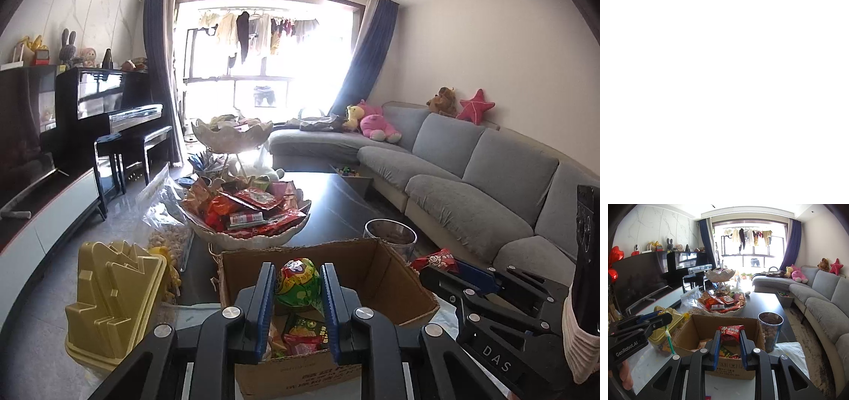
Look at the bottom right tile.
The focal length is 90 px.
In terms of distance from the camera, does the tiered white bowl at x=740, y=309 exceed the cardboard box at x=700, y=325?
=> yep
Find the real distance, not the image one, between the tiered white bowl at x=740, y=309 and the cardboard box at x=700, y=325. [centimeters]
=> 20.7
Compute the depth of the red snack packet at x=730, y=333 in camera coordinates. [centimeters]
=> 10.5
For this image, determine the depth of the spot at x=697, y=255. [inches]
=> 82.9
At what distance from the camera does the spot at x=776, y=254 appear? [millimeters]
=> 2794
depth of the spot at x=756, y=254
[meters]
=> 3.422
